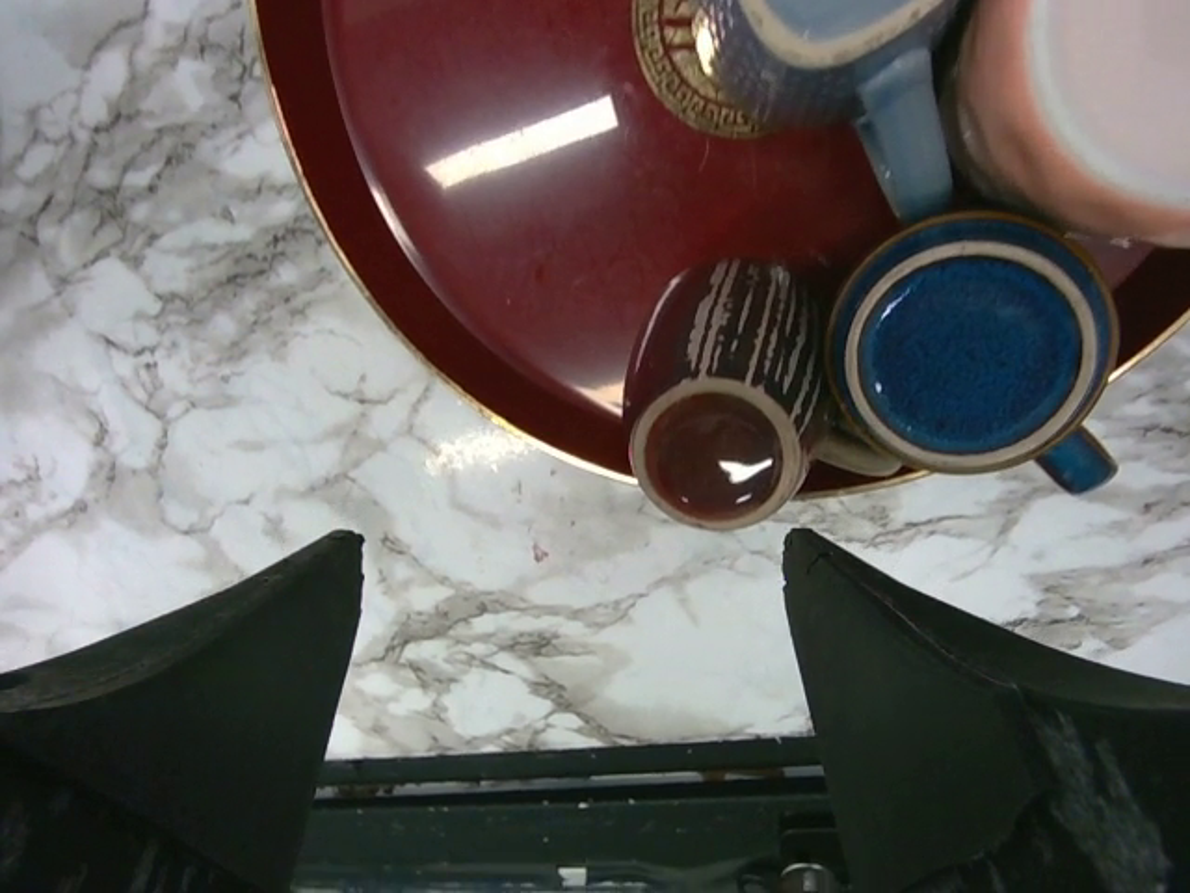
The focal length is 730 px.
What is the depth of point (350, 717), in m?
0.38
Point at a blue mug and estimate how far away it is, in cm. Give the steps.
Position in the image: (973, 335)
Opposite edges: (969, 474), (976, 212)
Span in the image = √((976 - 969)² + (474 - 212)²) = 262 px
True span ≈ 5.8 cm
Depth = focal length · true span / span in the image = 730 · 5.8 / 262 = 16.2 cm
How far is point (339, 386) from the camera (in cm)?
30.2
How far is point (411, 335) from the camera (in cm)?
25.6
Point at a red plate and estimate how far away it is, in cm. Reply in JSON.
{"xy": [543, 186], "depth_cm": 24.8}
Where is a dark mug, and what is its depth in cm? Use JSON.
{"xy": [729, 410], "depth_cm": 17.4}
